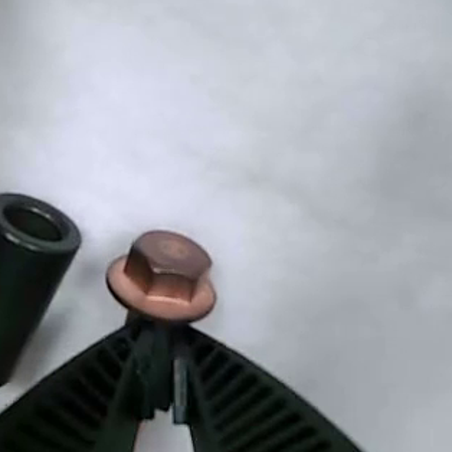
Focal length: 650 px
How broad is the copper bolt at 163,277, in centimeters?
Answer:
Best guess: 1.9 centimeters.
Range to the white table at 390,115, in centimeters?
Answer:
The white table at 390,115 sits about 11.2 centimeters away.
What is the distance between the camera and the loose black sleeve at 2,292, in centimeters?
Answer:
Its depth is about 11.2 centimeters.
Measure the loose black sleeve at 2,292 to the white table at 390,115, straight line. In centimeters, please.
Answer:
Roughly 7.4 centimeters in a straight line.
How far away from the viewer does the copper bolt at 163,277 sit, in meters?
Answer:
0.114 meters, roughly.
